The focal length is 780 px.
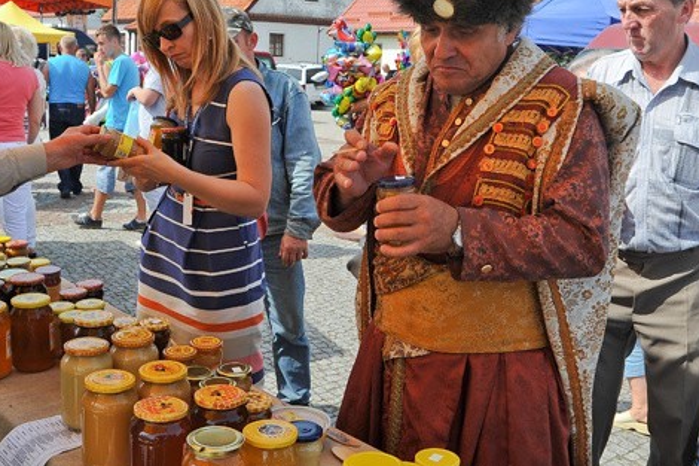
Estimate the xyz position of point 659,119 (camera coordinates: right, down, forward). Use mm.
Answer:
(1112, -406, 2757)

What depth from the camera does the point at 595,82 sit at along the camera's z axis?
5.97ft

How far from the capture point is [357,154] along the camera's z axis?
1.77 meters

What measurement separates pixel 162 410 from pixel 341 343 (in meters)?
3.82

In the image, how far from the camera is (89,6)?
15.5 meters

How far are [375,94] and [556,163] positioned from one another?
0.61 metres

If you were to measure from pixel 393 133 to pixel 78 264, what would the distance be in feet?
18.1

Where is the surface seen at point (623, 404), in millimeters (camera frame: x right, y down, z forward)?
(1567, 971, 4502)

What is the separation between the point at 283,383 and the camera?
3936mm

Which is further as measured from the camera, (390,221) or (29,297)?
(29,297)

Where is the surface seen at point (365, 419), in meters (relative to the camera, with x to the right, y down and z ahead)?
(0.04, 0.47, 2.02)

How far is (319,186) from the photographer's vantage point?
1.98 metres

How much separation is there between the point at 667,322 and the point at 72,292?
202 cm

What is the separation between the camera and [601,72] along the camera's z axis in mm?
3026

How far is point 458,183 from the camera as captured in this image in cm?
182

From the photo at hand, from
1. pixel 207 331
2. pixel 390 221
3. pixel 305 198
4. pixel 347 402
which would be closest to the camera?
pixel 390 221

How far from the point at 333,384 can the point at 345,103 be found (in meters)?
2.03

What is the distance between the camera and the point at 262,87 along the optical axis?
8.41ft

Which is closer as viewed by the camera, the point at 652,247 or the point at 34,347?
the point at 34,347

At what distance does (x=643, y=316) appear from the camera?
2.84 metres

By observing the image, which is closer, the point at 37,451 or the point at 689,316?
the point at 37,451

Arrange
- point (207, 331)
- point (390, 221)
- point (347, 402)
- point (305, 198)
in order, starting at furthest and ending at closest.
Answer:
point (305, 198), point (207, 331), point (347, 402), point (390, 221)

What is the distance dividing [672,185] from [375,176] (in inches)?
54.3
